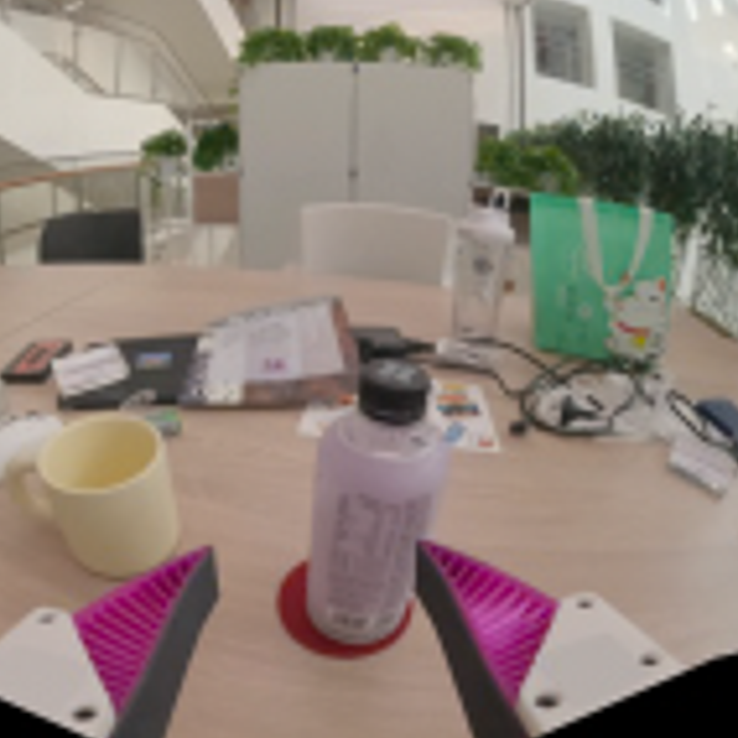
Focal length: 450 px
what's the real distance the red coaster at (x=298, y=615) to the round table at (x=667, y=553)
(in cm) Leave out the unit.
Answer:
32
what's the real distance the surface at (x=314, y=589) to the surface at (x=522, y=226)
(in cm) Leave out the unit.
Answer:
340
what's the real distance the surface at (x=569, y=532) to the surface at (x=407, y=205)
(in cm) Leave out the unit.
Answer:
281
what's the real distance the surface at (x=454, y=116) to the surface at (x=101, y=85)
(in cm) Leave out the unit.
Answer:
377
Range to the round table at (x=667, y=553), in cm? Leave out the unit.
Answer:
32
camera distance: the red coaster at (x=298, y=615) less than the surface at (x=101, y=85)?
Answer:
Yes.
